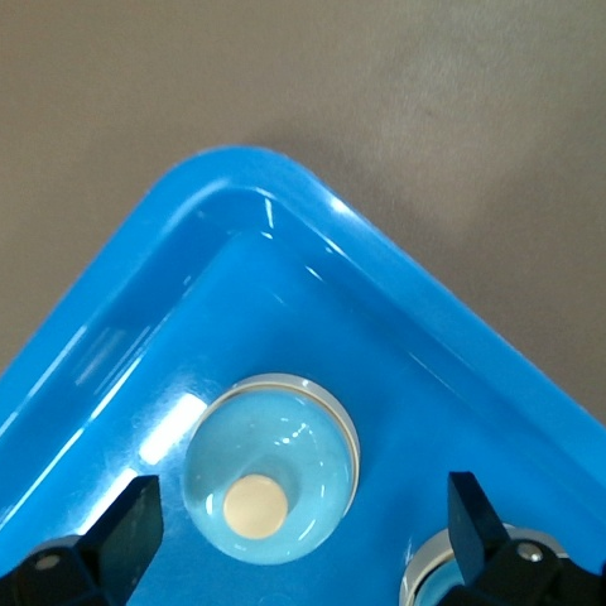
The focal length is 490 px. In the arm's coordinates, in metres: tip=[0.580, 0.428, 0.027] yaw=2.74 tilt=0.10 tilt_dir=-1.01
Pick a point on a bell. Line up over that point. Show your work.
Bell: at (273, 474)
Spot straight below the gripper: (303, 482)
Error right in the image ≈ -0.009 m
Error up in the image ≈ 0.006 m
Image right, in the arm's axes = (cos(yaw), sin(yaw)) = (cos(2.74), sin(2.74)) = (-0.920, 0.391)
Image up, in the arm's axes = (-sin(yaw), cos(yaw)) = (-0.391, -0.920)
Move = error right * image right + error up * image up = -0.009 * (-0.920, 0.391) + 0.006 * (-0.391, -0.920) = (0.006, -0.009) m
Target = tip + move = (0.580, 0.428) + (0.006, -0.009) = (0.586, 0.419) m
Distance to move = sqrt(0.006^2 + (-0.009)^2) = 0.011 m
Lined up before the move (within 0.02 m)? 0.011 < 0.02, so yes
